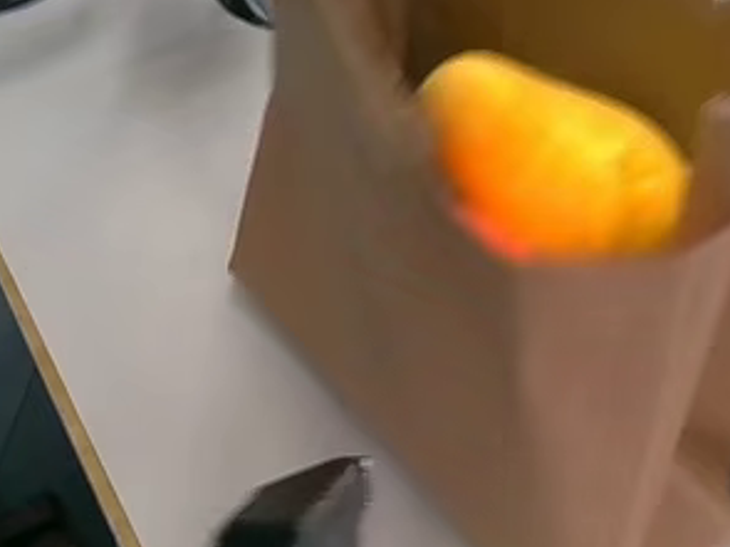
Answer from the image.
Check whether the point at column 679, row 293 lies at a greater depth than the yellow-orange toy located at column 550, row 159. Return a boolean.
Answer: false
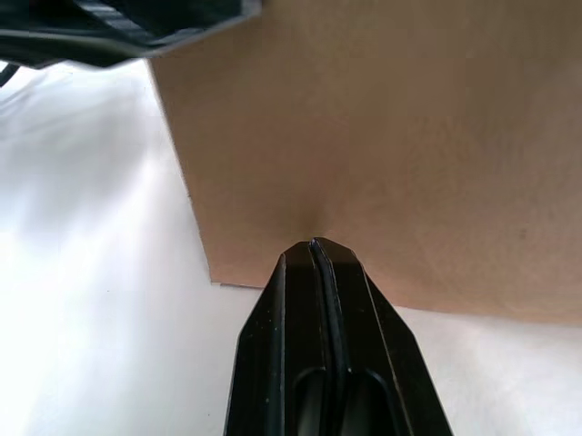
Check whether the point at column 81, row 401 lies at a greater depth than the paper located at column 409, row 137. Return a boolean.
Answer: true
